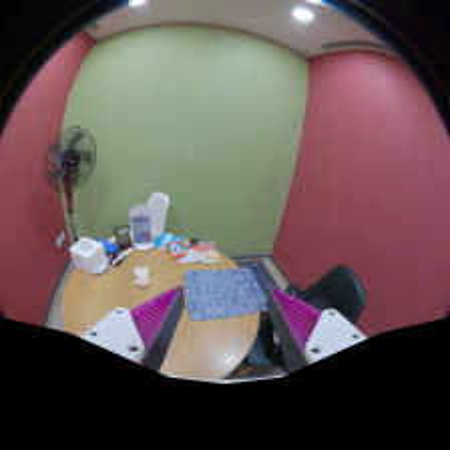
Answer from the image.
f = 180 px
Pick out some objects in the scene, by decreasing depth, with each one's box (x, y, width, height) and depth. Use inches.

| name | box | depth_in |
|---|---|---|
| snack packet | [193, 241, 22, 12] | 34.9 |
| snack packet | [203, 251, 18, 12] | 32.8 |
| snack packet | [179, 249, 24, 14] | 31.7 |
| snack packet | [167, 241, 20, 18] | 31.2 |
| black chair | [233, 265, 133, 111] | 28.5 |
| blue box | [96, 239, 23, 16] | 26.7 |
| blue patterned placemat | [183, 269, 84, 52] | 25.0 |
| white tissue box | [70, 237, 38, 38] | 20.5 |
| white display stand | [303, 309, 65, 55] | 2.7 |
| white display stand | [80, 307, 65, 57] | 2.6 |

